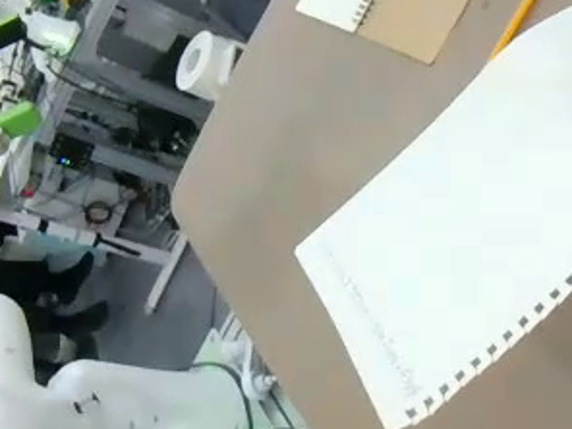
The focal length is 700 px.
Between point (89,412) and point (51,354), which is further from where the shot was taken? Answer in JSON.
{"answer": "point (51,354)"}

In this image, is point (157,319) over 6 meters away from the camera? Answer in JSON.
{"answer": false}

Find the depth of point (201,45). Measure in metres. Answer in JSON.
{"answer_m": 2.14}

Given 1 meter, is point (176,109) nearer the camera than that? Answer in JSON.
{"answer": false}

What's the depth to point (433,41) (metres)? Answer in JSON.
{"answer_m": 0.63}

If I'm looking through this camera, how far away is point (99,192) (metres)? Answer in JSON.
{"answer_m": 3.28}

